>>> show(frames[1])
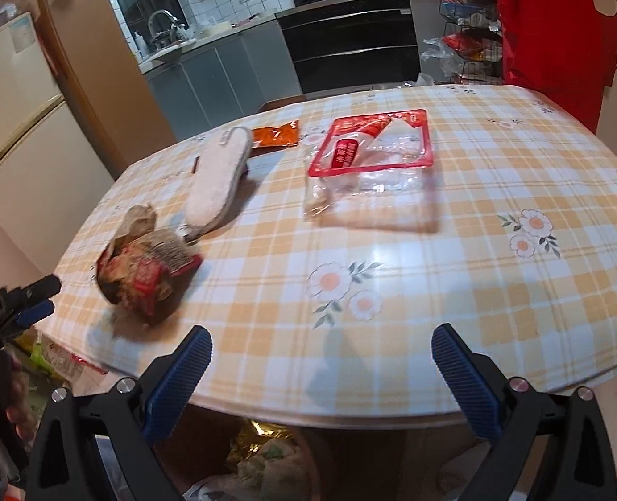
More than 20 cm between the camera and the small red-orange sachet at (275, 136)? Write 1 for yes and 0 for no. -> 1
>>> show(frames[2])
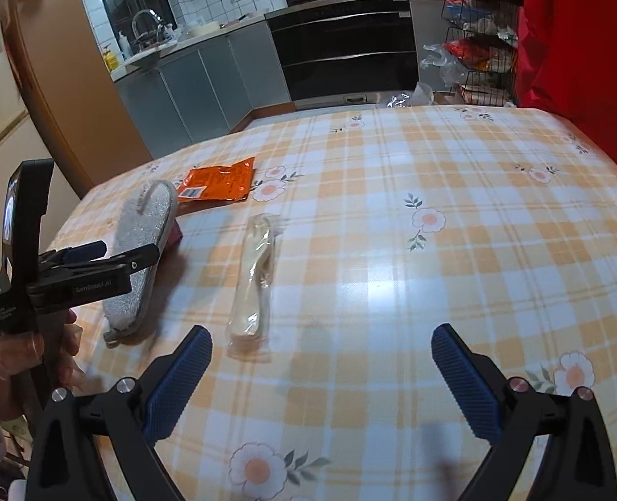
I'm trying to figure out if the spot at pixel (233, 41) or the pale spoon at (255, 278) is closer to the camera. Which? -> The pale spoon at (255, 278)
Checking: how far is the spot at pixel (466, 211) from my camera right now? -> 21.5 cm
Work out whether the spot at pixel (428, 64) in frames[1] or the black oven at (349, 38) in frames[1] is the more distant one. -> The black oven at (349, 38) in frames[1]
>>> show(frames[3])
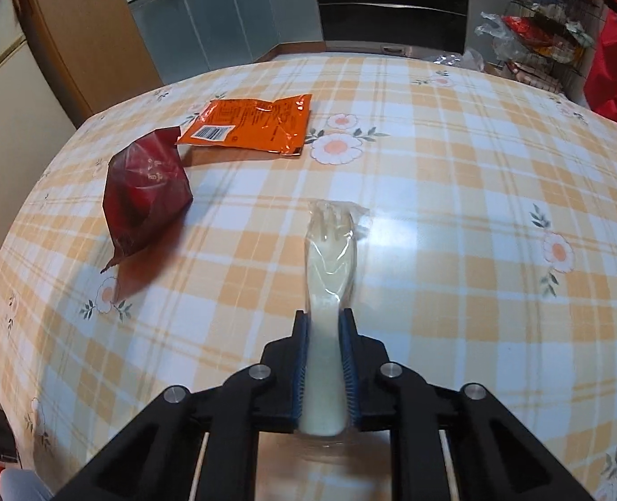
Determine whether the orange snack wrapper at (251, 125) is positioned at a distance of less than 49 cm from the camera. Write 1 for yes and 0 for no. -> 1
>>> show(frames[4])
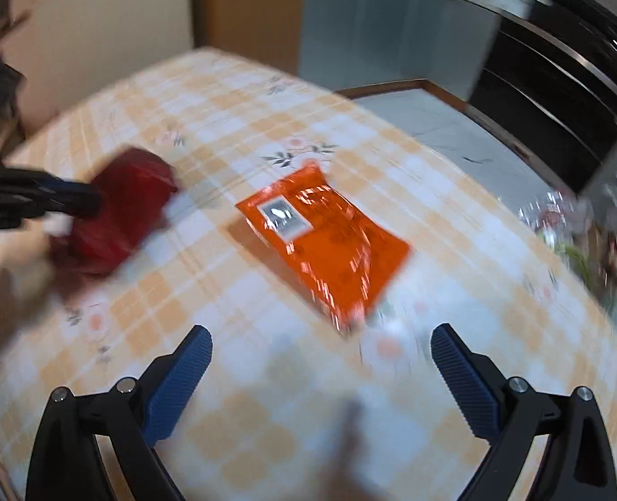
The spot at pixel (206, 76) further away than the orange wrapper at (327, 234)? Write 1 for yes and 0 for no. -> 1
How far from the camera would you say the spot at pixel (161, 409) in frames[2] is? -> 6.5 cm
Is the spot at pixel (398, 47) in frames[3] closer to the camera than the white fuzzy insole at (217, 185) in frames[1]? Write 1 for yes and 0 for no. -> 0
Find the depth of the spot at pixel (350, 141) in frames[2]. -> 34.3 cm
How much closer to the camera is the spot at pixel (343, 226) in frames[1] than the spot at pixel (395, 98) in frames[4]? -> 110.2 cm
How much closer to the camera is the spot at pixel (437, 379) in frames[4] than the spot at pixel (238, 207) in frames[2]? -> 15.5 cm
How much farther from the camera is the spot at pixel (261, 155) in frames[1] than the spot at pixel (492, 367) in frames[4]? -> 35.9 cm
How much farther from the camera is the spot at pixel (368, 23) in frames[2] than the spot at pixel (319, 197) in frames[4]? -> 101.3 cm
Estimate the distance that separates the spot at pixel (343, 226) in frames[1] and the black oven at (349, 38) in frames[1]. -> 186.2 cm
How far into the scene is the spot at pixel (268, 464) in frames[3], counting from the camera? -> 9.9 cm
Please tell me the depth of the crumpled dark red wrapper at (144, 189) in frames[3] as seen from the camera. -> 16.8 cm
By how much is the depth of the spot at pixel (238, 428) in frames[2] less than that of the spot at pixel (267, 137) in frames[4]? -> 12.2 cm
